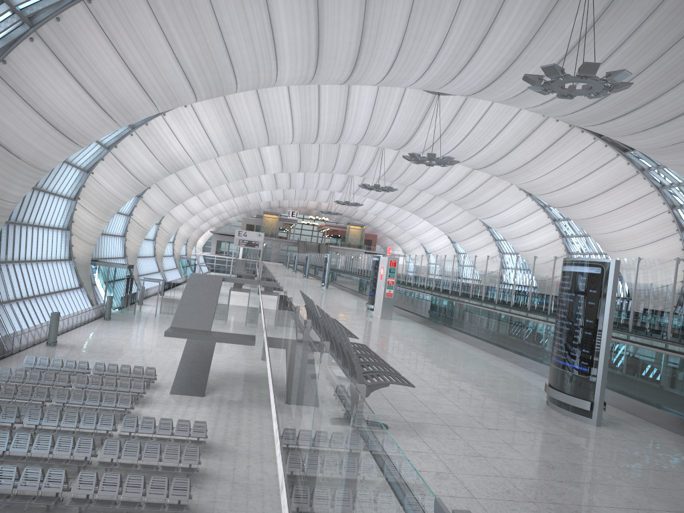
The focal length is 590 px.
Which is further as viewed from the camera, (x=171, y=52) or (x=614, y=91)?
(x=171, y=52)

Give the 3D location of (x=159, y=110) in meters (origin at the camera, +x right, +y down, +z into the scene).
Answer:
(-9.38, -7.49, 30.40)

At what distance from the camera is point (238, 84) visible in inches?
1185

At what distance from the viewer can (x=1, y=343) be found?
28.0m

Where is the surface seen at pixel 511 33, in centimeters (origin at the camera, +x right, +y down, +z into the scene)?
(774, -1017, 2695)

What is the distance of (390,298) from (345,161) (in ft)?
159

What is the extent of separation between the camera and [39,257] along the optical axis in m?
38.3

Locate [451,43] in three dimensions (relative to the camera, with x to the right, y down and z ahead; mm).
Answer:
(5162, -9995, 27828)

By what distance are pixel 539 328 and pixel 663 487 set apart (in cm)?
582

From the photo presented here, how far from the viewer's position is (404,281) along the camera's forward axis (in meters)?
26.1

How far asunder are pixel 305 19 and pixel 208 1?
4209mm

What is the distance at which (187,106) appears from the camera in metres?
40.9

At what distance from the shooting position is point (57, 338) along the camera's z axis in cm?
3500

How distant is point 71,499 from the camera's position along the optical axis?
13393 mm

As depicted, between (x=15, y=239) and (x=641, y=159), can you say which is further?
(x=641, y=159)

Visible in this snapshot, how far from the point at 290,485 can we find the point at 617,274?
15.6 ft

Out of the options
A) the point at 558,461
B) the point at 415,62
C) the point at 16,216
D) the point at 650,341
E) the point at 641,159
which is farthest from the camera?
the point at 641,159

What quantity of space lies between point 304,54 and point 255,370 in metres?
16.8

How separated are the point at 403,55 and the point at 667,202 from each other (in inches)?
1154

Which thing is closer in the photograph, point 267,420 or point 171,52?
point 267,420

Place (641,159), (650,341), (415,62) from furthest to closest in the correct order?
(641,159) → (415,62) → (650,341)

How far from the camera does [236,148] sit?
157 feet

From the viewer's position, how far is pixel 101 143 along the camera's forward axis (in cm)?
3942
